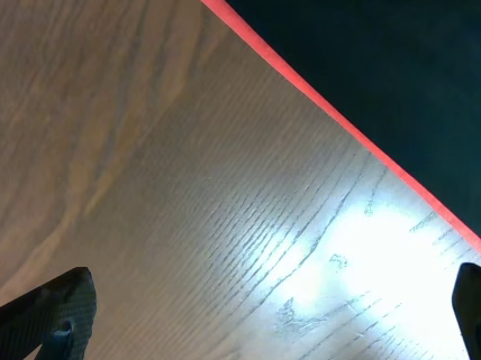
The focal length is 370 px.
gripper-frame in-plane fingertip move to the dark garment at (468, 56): Right: 5.5 inches, up: 1.3 inches.
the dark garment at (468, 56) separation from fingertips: 9.7 inches.
